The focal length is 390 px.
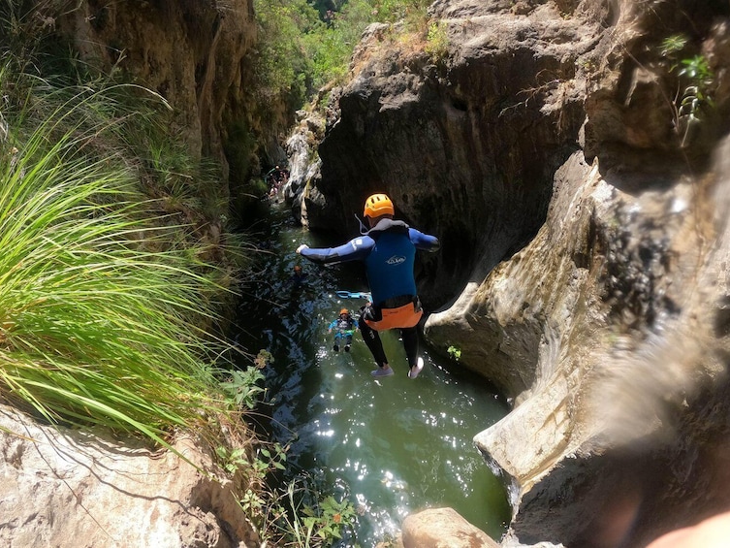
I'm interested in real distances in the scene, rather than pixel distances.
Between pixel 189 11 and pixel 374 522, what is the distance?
360 inches

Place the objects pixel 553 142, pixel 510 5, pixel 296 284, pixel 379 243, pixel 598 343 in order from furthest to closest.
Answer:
pixel 296 284 → pixel 510 5 → pixel 553 142 → pixel 379 243 → pixel 598 343

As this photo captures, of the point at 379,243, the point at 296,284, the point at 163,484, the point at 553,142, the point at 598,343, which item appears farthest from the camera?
the point at 296,284

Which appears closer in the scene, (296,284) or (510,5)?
(510,5)

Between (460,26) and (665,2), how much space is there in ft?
13.0

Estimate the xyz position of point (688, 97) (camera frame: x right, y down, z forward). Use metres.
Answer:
(2.08, -1.13, 2.54)

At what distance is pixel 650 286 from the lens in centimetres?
269

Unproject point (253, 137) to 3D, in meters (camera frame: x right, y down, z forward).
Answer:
(-4.10, -5.03, 14.49)

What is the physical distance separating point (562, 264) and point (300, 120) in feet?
58.6

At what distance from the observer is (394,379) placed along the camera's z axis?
5.91 meters

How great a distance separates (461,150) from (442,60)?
139cm

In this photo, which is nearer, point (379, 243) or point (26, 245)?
point (26, 245)

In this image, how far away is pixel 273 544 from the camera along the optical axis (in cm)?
293

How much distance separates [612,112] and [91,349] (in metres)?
3.94

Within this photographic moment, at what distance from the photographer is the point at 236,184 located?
13.5 meters

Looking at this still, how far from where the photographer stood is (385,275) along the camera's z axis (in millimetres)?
4024

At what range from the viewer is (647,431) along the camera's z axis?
2609mm

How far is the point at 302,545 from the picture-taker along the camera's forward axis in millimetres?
3177

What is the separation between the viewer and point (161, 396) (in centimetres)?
241

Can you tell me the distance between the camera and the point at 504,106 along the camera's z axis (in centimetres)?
542

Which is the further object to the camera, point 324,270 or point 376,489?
point 324,270

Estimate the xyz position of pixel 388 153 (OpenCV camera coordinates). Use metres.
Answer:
(0.43, -2.23, 7.30)

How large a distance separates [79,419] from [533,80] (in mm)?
5891
